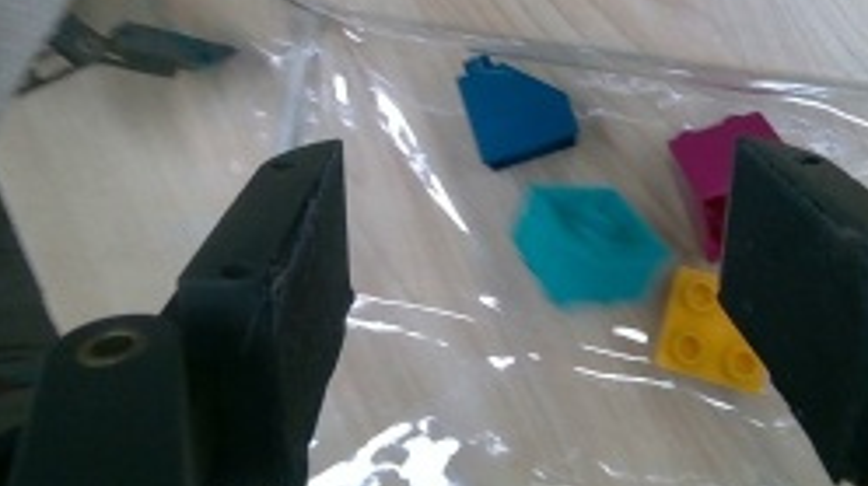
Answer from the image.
Operator: If someone named the wrong side of the dark blue brick at (516, 110) for the magenta brick at (712, 155) from the camera's view, which side would the error say: left or right?
Robot: left
Operator: Told to pick the object farther left in the photo, which should the robot choose: the yellow brick at (701, 333) or the dark blue brick at (516, 110)?
Robot: the dark blue brick
Operator: Sliding the magenta brick at (712, 155) straight sideways out of the frame, which way is the longer trip, left or right?
Robot: left
Operator: Suppose a toy car drives from the yellow brick at (701, 333) straight to the photo's left side. Does it have to cross the middle of the photo?
Robot: yes
Operator: Rotating the image by a full turn, which half holds the teal brick at (589, 243), right or left?
Robot: right
